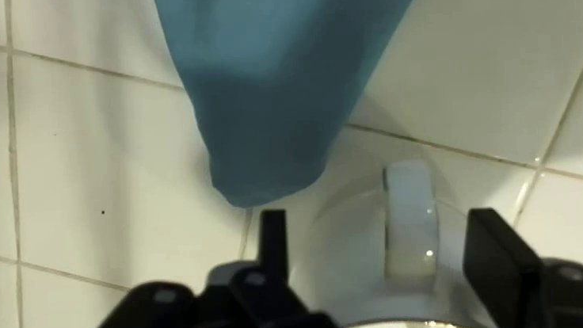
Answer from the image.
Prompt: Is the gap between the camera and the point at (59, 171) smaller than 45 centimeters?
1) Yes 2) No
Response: 1) Yes

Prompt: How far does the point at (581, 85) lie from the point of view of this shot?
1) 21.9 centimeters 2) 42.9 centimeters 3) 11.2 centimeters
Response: 1) 21.9 centimeters

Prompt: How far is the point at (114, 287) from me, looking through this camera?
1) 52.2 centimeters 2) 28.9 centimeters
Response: 2) 28.9 centimeters

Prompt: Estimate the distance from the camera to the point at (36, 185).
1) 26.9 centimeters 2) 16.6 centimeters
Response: 1) 26.9 centimeters

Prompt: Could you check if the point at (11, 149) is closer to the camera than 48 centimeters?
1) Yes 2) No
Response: 1) Yes

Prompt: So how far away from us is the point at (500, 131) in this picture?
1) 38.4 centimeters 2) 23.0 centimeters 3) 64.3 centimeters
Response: 2) 23.0 centimeters

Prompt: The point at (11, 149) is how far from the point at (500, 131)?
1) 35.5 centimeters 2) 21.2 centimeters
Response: 2) 21.2 centimeters

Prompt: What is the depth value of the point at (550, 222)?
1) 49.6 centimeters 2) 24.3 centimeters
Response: 2) 24.3 centimeters

